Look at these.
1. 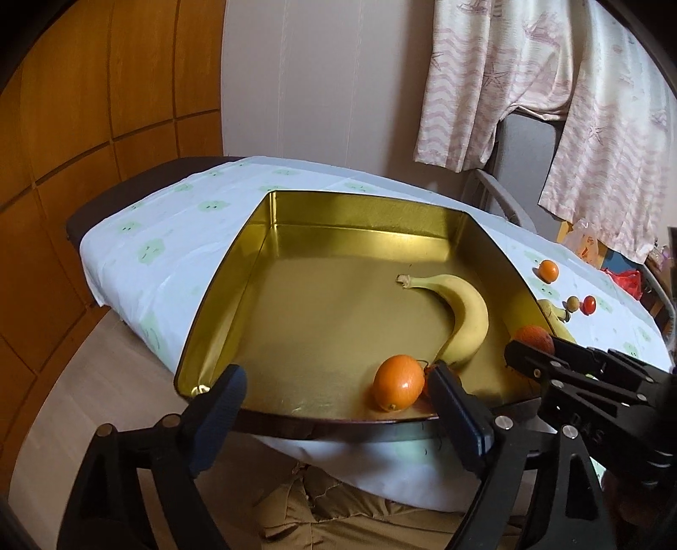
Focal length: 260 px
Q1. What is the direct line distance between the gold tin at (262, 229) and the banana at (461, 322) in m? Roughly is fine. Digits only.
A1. 0.24

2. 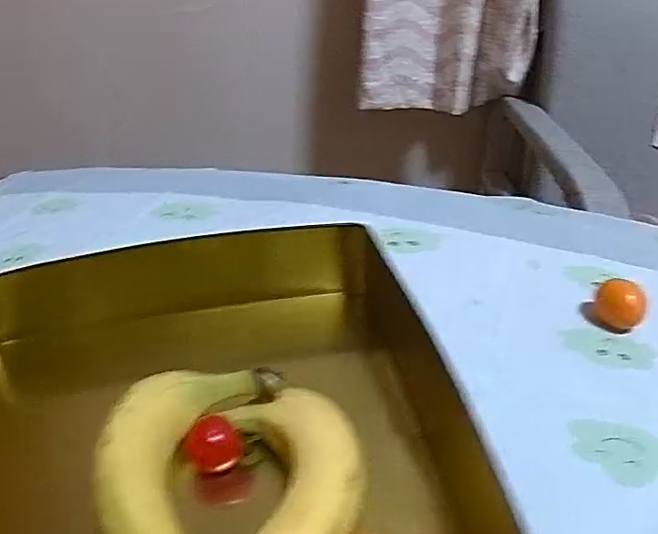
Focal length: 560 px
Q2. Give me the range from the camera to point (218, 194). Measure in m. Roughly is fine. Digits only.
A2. 0.56

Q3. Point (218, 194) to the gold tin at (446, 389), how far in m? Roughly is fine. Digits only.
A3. 0.39

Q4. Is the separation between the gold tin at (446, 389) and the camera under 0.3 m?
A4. Yes.

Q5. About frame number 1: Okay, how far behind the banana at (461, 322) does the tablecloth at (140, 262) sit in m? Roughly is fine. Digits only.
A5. 0.06

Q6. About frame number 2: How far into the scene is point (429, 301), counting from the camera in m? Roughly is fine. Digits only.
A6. 0.38

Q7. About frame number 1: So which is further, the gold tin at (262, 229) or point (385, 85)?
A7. point (385, 85)

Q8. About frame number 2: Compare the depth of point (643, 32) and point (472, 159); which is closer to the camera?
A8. point (643, 32)

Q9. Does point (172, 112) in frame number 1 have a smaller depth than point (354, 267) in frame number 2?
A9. No.

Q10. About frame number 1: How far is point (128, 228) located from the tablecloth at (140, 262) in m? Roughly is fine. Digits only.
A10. 0.16

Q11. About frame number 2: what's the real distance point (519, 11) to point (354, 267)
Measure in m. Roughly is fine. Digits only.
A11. 0.85

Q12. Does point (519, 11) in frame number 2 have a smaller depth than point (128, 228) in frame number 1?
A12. No.

